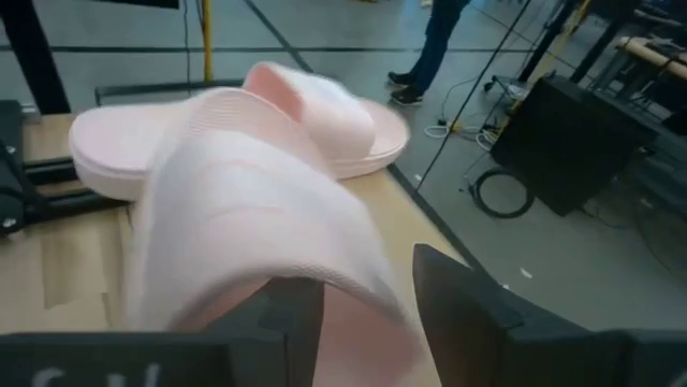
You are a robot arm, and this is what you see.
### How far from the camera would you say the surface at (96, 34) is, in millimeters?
around 2188 mm

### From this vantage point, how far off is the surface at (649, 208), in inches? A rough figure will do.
around 88 in

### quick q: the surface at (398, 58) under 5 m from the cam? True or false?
true

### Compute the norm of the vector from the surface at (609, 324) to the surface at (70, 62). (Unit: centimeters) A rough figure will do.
around 304 cm

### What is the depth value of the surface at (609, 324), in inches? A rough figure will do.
around 60 in

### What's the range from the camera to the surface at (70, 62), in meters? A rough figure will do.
around 1.93 m

